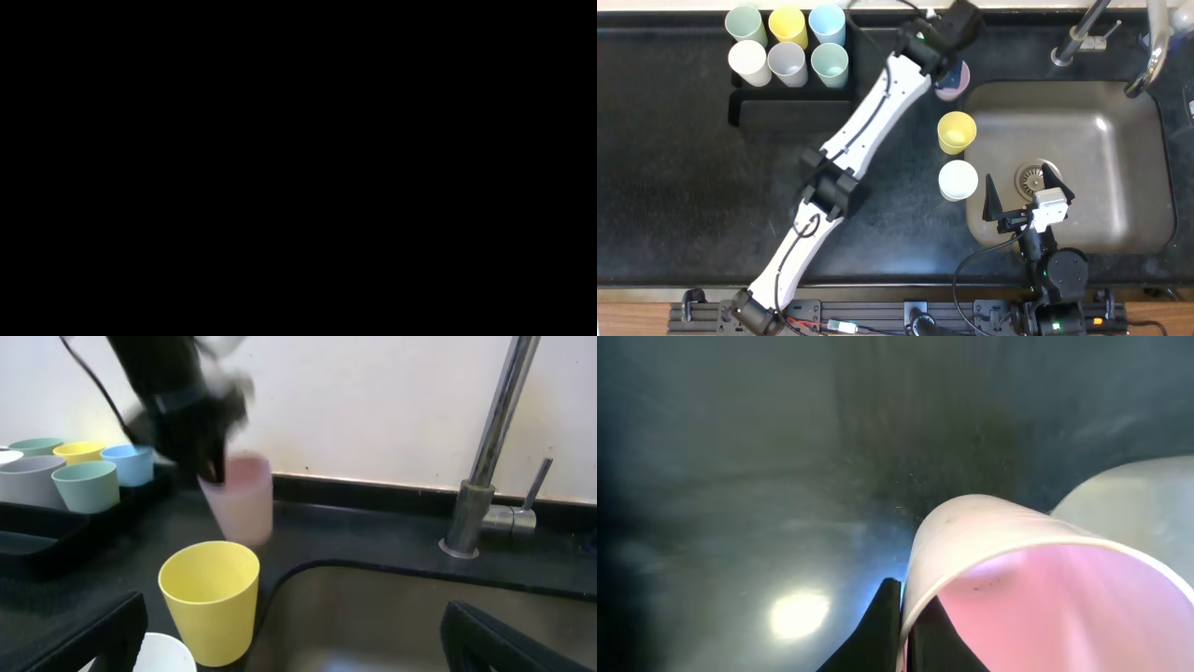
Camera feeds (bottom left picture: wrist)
- aim check on the pink cup seen at [245, 504], tolerance 40 millimetres
Answer yes or no.
- No.
- How far ahead, along the approach direction, is the pink cup seen at [245, 504] from the gripper fingers?
- 214 millimetres.
